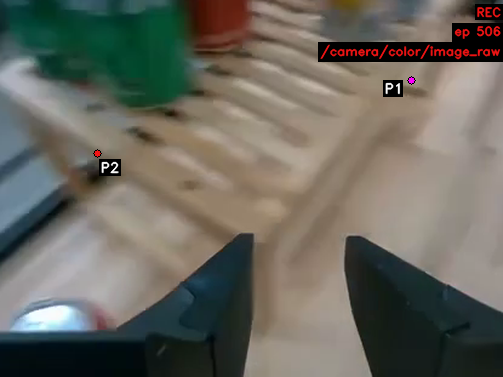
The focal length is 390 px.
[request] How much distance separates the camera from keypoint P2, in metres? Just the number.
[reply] 0.25
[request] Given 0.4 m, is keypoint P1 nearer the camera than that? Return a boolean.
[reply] False
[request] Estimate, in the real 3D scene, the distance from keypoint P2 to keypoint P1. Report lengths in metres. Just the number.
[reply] 0.43
